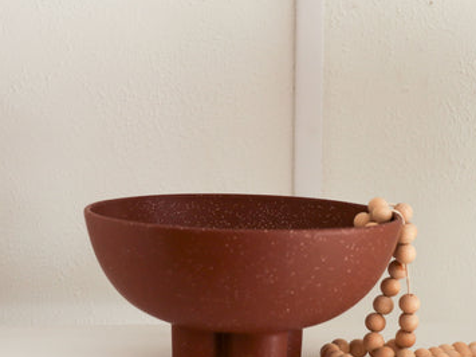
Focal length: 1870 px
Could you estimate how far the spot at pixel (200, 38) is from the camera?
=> 6 ft
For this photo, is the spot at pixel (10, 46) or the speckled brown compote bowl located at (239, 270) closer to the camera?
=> the speckled brown compote bowl located at (239, 270)
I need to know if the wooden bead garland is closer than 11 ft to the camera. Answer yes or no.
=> yes
